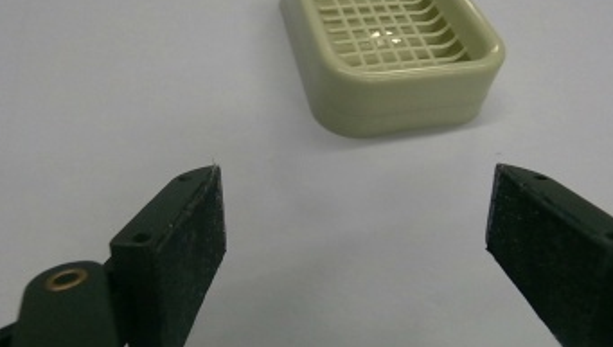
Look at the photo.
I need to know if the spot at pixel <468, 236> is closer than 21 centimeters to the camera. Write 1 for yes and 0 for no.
1

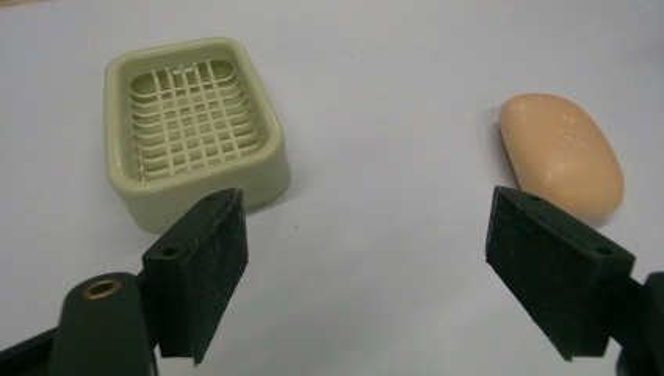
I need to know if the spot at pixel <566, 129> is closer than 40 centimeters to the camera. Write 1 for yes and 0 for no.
1

